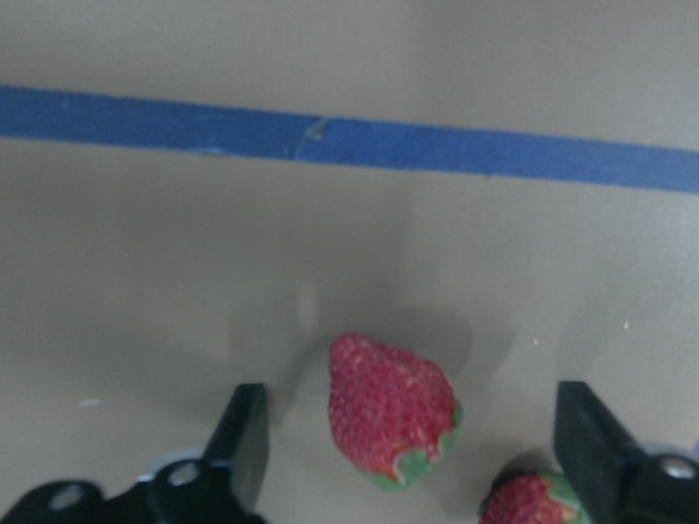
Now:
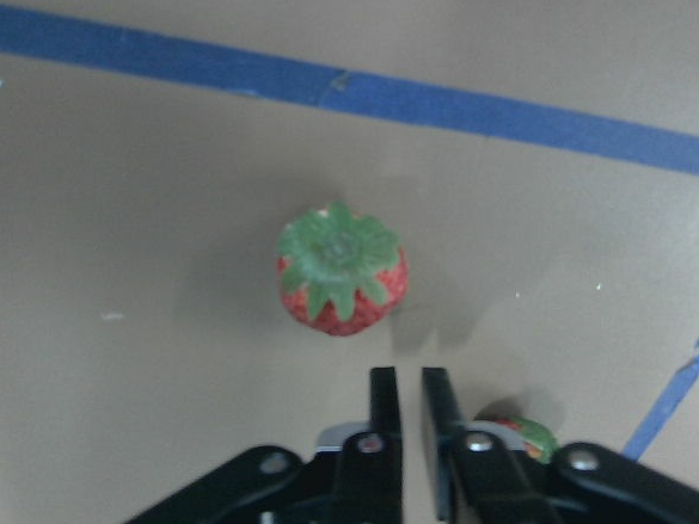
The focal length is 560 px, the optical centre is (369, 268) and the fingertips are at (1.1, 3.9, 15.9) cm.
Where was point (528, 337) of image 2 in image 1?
[552, 384]
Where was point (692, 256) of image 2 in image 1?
out of view
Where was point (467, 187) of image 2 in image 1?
[471, 232]
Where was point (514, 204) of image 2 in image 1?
[525, 246]
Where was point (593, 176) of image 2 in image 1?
[611, 208]
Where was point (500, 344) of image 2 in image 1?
[521, 395]
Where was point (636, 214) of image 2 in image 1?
[662, 245]
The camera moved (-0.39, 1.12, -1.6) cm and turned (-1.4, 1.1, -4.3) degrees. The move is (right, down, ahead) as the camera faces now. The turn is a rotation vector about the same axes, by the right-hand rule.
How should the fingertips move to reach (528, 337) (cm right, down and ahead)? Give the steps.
In image 1: (552, 384)
Lens distortion: small
Without the rotation = (552, 384) rotated by (1.4, -1.1, 4.3) degrees = (531, 382)
Parallax in y = 382 − 337 = 45 px
Pixels from centre = 382 − 268 = 114 px
Depth = (focal length × move down − pixels from centre × move ahead) ÷ parallax = (560 × 1.12 − 114 × (-1.6)) ÷ 45 = (627.2 − (-182.4)) ÷ 45 = 809.6 ÷ 45 = 18.0 cm
Right of the camera = (x − centre x) × depth ÷ focal length = (528 − 369) × 18.0 ÷ 560 = 5.1 cm
Down from the camera = (y − centre y) × depth ÷ focal length = (337 − 268) × 18.0 ÷ 560 = 2.2 cm
Offset = (right, down, depth) − fingertips = (5.1, 2.2, 18.0) − (1.1, 3.9, 15.9) = (4.0, -1.7, 2.1) cm
Between the fingers? no
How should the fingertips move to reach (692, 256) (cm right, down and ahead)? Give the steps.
In image 1: out of view, so can't triangulate
Estimated depth ≈ 16.6 cm
Right of the camera = (x − centre x) × depth ÷ focal length = (692 − 369) × 16.6 ÷ 560 = 9.6 cm
Down from the camera = (y − centre y) × depth ÷ focal length = (256 − 268) × 16.6 ÷ 560 = -0.4 cm
Offset = (right, down, depth) − fingertips = (9.6, -0.4, 16.6) − (1.1, 3.9, 15.9) = (8.5, -4.3, 0.7) cm
Between the fingers? no
